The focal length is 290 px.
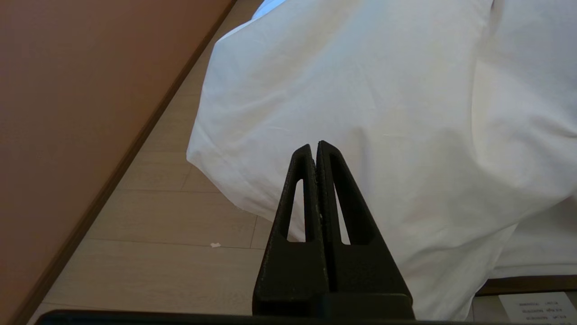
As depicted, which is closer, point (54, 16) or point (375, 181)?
point (375, 181)

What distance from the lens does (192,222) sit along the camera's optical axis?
91.9cm

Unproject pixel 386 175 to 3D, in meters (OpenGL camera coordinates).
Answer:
(0.091, -0.009, -0.274)

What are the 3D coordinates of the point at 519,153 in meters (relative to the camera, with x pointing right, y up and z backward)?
(0.177, 0.009, -0.224)

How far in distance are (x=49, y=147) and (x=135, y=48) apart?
54.9 centimetres

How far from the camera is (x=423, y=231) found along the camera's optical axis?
0.299m

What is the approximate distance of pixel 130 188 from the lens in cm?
104.8

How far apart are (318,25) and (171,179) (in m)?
0.905

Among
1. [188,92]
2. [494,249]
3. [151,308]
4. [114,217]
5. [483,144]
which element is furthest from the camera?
[188,92]

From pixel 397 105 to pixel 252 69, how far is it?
159 mm

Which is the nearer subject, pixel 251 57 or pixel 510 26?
pixel 510 26

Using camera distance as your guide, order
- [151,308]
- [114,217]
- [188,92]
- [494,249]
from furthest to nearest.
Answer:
[188,92], [114,217], [151,308], [494,249]

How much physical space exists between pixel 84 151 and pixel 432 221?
41.75 inches

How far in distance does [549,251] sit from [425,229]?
11.1cm

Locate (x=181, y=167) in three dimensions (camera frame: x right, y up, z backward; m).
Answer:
(-0.396, -0.006, -1.085)

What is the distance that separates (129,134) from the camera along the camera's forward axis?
3.811ft

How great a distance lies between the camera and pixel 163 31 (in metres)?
1.370

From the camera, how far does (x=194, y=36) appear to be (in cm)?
165.2

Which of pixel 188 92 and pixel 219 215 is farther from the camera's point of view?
pixel 188 92

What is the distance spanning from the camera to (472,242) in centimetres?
30.1

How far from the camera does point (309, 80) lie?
0.282 m

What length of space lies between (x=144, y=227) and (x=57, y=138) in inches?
14.36

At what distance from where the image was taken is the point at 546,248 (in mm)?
277
